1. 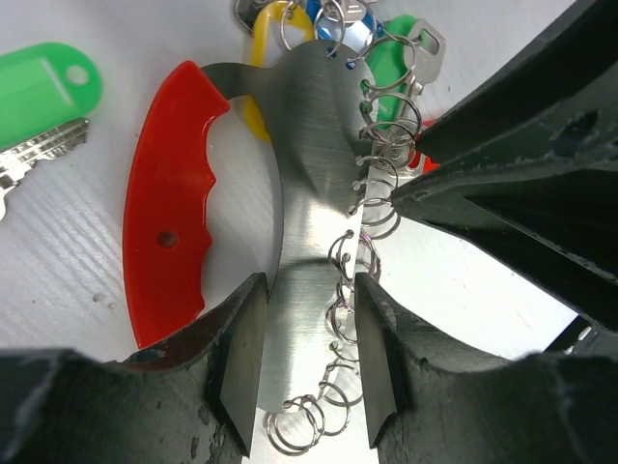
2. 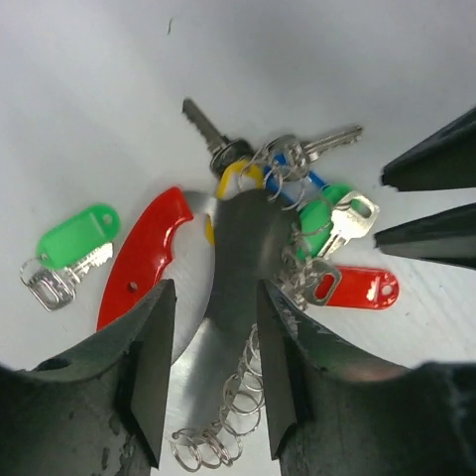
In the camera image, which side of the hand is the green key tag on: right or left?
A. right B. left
B. left
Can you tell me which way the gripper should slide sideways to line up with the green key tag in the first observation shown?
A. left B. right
A. left
